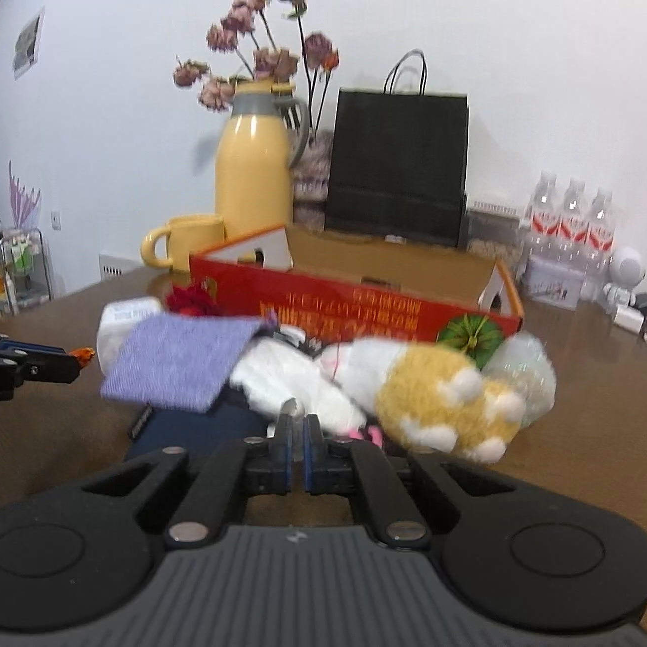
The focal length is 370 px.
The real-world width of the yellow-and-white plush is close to 58 mm.
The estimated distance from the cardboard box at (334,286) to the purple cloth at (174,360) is 152 mm.
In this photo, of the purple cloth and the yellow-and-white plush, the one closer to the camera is the yellow-and-white plush.
